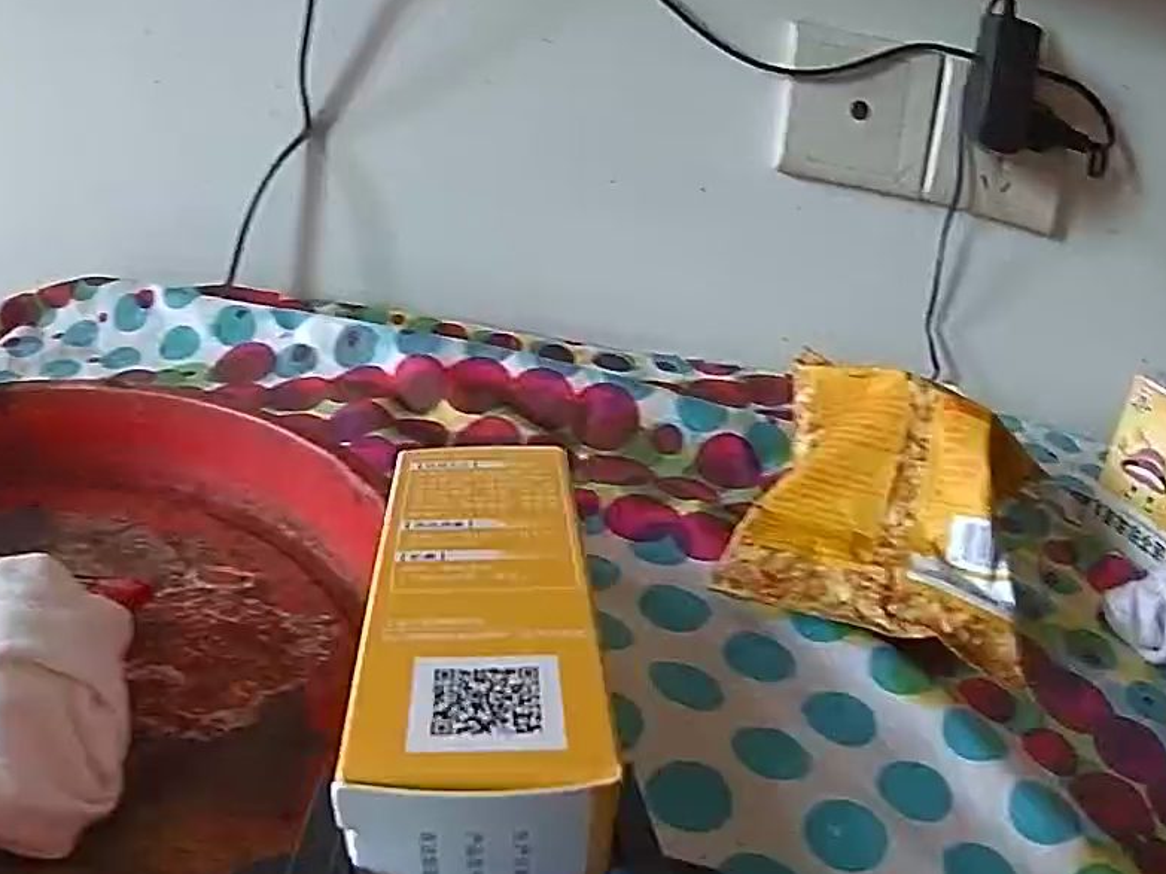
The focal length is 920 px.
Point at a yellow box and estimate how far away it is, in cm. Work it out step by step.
Position in the image: (478, 766)
Edges: (346, 722), (619, 766)
Apparent size = sqrt((619 - 346)^2 + (766 - 722)^2) = 277 px
True size ≈ 3.0 cm
Depth = focal length * true size / apparent size = 920 * 3.0 / 277 = 10.0 cm
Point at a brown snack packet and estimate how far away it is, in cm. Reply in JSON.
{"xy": [876, 530], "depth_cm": 30.9}
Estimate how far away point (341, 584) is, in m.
0.30
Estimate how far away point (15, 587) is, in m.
0.21
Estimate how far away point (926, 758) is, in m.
0.25
